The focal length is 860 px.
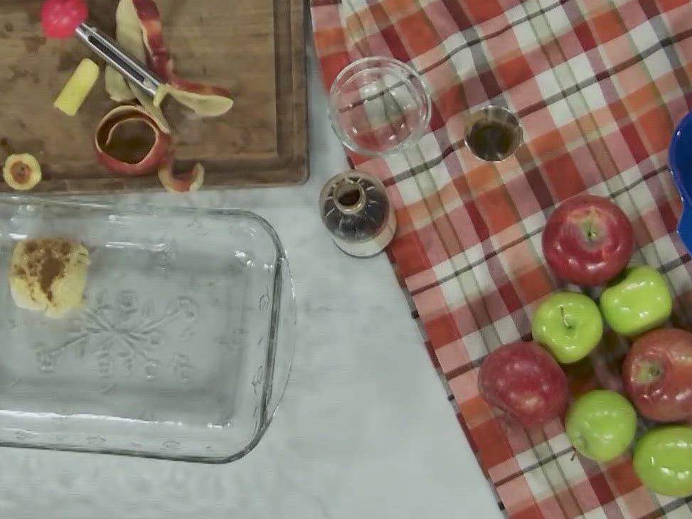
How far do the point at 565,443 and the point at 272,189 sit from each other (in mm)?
506

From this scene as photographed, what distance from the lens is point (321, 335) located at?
1.14 meters

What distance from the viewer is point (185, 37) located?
1.13m

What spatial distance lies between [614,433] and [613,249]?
221 millimetres

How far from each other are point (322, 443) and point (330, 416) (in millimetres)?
36

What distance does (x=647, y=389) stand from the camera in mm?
1033

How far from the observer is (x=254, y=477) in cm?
115

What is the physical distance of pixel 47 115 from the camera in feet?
3.73

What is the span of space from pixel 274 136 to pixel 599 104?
432 millimetres

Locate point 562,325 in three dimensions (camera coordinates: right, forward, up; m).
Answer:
(0.27, 1.04, -0.08)

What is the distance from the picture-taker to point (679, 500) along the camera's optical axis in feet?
3.56

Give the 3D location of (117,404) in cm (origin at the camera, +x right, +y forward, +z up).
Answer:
(-30, 118, -19)

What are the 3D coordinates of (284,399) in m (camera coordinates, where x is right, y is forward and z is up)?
(-0.08, 1.14, -0.18)

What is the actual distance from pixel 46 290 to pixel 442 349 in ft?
1.71

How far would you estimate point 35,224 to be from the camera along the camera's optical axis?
1.18 m

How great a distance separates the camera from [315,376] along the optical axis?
114 centimetres

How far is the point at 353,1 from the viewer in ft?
3.71

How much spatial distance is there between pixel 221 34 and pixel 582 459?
2.38ft
